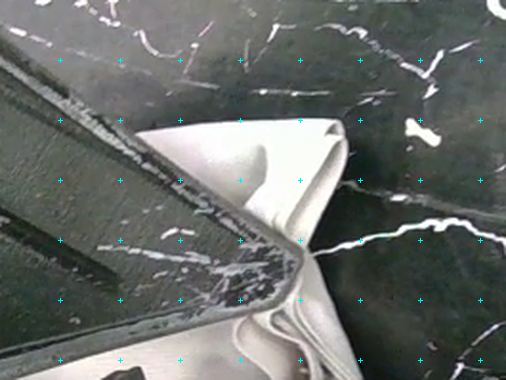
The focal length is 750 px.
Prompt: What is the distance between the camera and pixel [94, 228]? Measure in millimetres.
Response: approx. 132 mm

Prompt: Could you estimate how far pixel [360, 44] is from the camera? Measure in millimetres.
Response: approx. 166 mm

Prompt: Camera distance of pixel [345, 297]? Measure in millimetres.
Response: approx. 165 mm

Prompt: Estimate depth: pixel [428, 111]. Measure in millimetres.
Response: approx. 157 mm

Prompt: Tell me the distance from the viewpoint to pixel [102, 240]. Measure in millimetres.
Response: approx. 132 mm

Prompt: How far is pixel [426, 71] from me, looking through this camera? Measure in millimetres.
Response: approx. 157 mm

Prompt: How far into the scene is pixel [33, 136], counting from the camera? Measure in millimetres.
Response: approx. 128 mm

